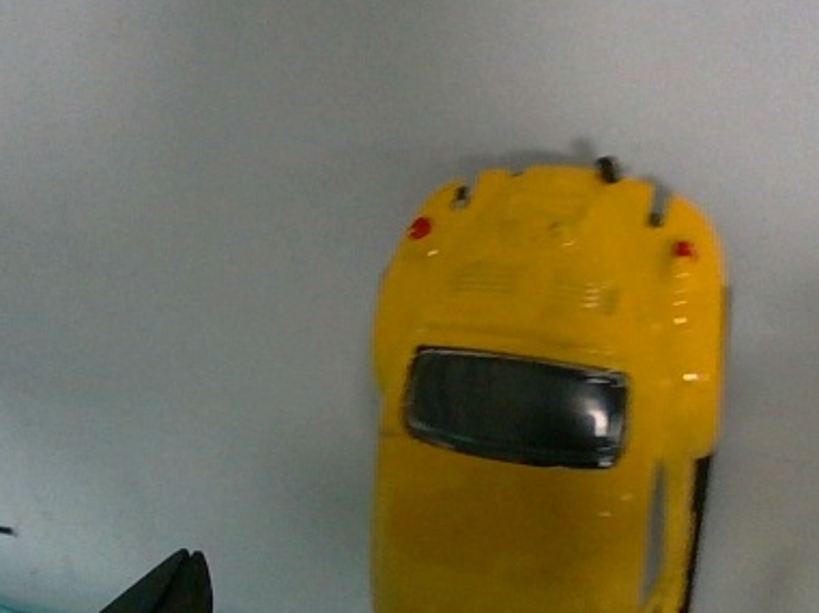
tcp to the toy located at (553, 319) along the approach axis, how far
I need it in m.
Estimated 0.008 meters.
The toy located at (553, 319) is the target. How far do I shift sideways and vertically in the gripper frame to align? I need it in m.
Move 0.001 meters to the right and 0.027 meters up.
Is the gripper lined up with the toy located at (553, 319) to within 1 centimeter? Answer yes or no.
No.
